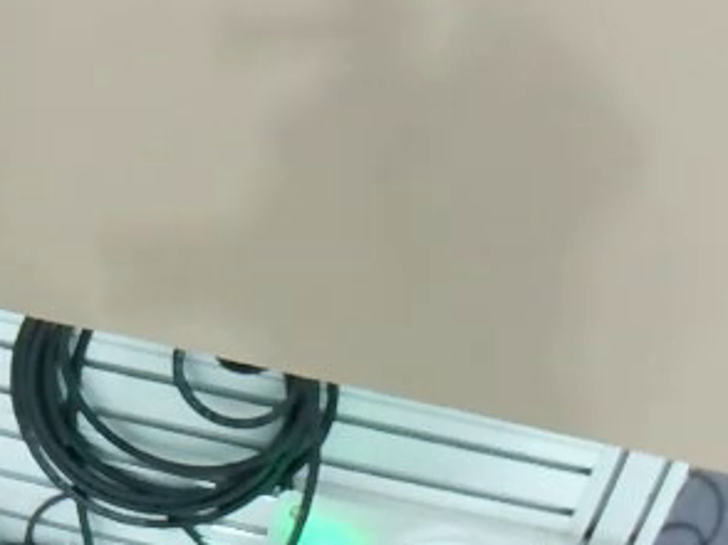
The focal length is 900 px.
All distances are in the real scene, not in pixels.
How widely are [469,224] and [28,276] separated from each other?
0.534 feet

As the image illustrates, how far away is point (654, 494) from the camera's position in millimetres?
527

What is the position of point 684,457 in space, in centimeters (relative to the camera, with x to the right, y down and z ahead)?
(13.3, 7.2, 34.8)

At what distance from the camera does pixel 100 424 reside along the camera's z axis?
496 mm

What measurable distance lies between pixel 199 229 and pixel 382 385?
3.53 inches

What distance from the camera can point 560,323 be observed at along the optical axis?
12.93 inches

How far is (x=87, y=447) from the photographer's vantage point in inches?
19.80

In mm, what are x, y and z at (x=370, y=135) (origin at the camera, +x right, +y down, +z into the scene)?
(3, -47, 305)

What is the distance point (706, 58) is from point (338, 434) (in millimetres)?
301

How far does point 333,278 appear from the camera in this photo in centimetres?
32.2

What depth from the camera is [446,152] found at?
307mm

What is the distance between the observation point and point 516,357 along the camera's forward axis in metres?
0.333

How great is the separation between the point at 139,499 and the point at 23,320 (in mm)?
126

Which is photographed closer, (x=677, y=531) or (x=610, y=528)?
(x=610, y=528)

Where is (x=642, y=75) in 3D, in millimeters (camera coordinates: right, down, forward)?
(97, -69, 298)

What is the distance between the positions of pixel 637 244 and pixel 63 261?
210 millimetres

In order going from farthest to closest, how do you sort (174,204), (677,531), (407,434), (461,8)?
1. (677,531)
2. (407,434)
3. (174,204)
4. (461,8)

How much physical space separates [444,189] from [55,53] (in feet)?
0.466

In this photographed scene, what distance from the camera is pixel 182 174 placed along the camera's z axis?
0.308 m

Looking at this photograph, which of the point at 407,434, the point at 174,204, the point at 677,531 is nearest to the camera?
the point at 174,204

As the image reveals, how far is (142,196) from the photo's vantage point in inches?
12.23

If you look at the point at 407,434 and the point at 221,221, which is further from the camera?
the point at 407,434

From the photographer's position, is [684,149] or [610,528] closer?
[684,149]
